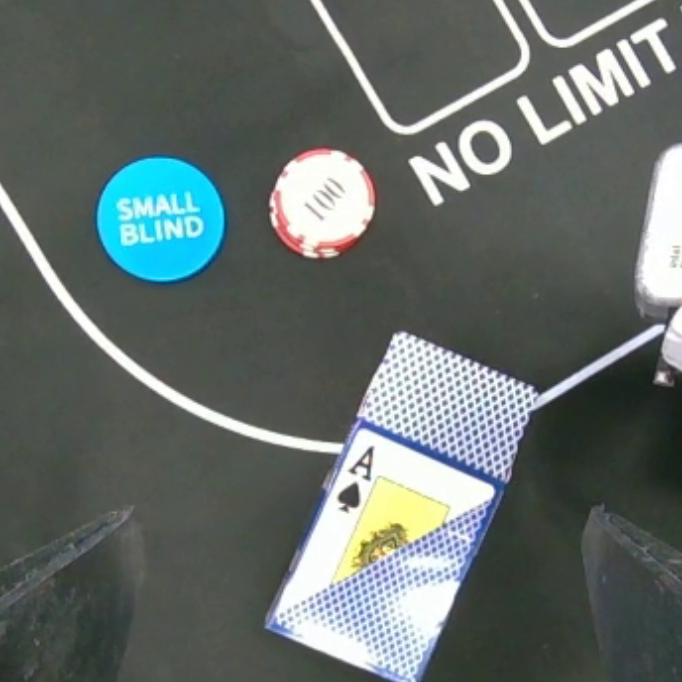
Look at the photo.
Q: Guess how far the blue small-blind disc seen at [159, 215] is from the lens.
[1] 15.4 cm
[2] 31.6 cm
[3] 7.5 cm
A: 2
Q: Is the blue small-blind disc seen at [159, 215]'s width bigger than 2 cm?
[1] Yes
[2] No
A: 1
